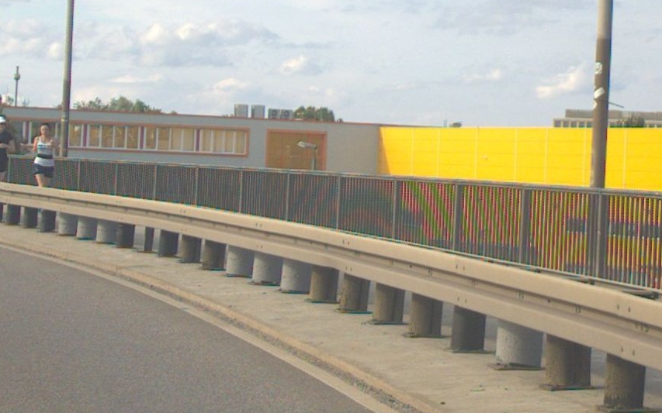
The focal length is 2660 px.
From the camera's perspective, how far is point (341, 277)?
888 inches

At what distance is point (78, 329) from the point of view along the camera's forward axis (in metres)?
20.2

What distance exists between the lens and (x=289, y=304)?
22309 millimetres

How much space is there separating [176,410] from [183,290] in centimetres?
1040

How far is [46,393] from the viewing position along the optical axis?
50.8 ft

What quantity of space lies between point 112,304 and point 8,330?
10.4ft

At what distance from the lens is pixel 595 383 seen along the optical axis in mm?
14701

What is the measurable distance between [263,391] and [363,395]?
0.66 m

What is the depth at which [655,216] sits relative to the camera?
23.1m

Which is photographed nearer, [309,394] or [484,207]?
[309,394]

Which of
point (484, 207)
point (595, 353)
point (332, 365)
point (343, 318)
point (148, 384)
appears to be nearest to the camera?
point (595, 353)

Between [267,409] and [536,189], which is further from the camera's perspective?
[536,189]

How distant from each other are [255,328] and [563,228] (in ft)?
20.0

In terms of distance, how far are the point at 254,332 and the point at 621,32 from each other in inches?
251

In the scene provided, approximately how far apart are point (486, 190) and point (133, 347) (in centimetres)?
1032

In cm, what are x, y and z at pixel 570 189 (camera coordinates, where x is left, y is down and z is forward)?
(-231, -16, 2577)

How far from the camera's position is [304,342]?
1922 centimetres

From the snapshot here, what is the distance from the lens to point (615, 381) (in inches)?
599

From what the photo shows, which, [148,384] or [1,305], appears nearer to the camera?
[148,384]

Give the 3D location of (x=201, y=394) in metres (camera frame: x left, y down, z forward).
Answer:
(0.76, 1.09, 15.54)

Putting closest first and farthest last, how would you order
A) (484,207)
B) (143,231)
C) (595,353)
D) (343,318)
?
(595,353) → (343,318) → (484,207) → (143,231)

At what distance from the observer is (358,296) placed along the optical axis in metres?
22.6

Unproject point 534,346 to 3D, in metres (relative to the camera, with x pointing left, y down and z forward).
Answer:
(-1.22, 0.83, 15.98)
